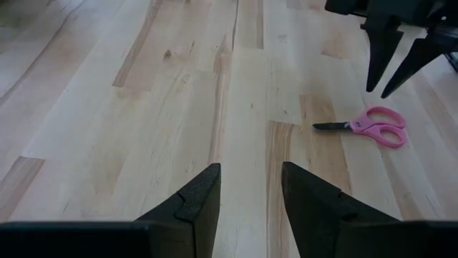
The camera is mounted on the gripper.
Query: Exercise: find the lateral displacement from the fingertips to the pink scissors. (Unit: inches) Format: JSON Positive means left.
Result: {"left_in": -5.5}
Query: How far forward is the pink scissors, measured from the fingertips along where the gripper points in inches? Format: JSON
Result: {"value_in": 6.1}
